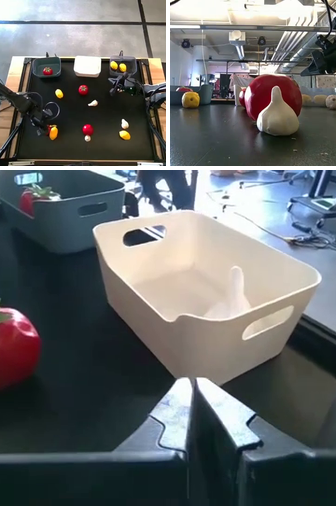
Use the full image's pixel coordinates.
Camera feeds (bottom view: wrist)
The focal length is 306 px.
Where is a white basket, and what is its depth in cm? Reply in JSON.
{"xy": [205, 288], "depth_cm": 37.8}
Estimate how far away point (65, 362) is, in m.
0.28
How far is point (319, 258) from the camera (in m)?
2.44
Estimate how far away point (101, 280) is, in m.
0.39
